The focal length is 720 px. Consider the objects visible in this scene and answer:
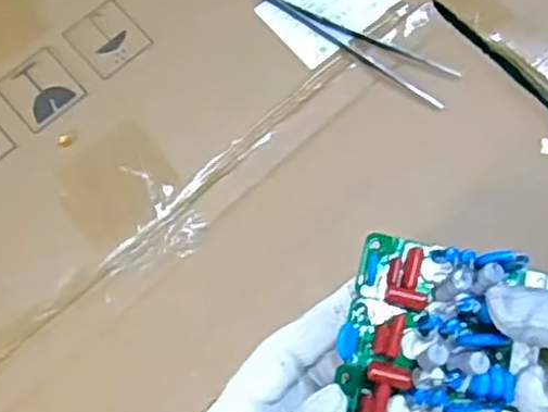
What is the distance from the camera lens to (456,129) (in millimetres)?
386

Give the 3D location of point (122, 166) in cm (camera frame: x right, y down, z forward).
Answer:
(-8.0, -2.1, 37.7)

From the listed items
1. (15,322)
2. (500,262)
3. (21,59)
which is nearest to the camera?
(500,262)

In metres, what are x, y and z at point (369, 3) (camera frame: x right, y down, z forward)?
(0.055, -0.116, 0.408)

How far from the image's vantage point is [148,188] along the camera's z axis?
375 millimetres

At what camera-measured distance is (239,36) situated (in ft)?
1.315

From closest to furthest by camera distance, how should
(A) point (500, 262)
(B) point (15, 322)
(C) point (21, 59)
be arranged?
(A) point (500, 262) < (B) point (15, 322) < (C) point (21, 59)

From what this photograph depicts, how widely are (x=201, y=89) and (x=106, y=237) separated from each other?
3.72 inches

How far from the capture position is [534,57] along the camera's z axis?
39.6 centimetres

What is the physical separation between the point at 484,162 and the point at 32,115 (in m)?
0.243

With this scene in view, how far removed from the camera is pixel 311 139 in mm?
390

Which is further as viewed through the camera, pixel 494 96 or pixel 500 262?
pixel 494 96

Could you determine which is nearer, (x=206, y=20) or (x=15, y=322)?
(x=15, y=322)

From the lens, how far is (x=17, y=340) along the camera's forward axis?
357 mm

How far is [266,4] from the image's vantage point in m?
0.405

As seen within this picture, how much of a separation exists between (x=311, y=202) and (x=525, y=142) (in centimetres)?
11.7

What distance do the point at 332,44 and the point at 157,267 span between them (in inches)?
6.11

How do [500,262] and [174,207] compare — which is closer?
[500,262]

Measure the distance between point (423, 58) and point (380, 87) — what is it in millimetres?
30

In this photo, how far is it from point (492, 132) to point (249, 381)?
0.623ft

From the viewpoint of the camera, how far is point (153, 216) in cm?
37.2

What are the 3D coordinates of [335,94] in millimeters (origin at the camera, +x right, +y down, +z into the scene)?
(34, -62, 394)

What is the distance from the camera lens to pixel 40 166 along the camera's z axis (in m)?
0.377
